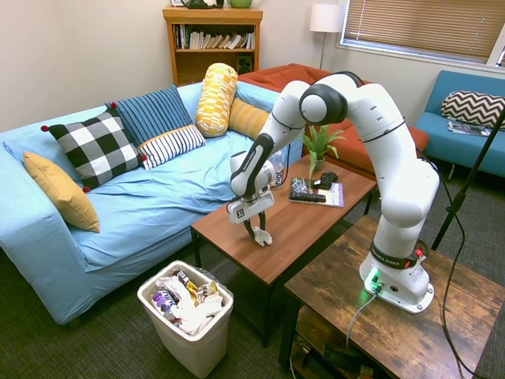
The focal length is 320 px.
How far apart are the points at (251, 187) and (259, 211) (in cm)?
23.8
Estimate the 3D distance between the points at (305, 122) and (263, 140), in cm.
13.1
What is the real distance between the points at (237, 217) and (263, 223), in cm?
13.7
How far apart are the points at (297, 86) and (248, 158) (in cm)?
26.1
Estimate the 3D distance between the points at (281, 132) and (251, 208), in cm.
38.8
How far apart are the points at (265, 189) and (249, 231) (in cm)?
18.2
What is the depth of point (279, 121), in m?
0.915
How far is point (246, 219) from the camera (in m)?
1.222
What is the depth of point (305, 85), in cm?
86.3
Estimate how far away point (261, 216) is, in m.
1.260
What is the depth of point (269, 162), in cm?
111.3
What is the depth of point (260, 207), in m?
1.240
